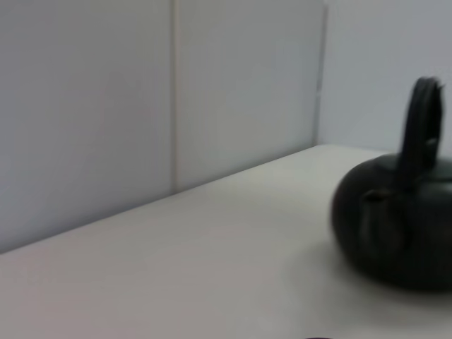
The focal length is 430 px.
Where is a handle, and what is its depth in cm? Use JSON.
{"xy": [422, 131], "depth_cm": 30.1}
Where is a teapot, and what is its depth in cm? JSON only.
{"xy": [391, 206], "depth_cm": 29.3}
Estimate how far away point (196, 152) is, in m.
0.578
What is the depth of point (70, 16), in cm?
40.0
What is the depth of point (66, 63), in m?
0.405
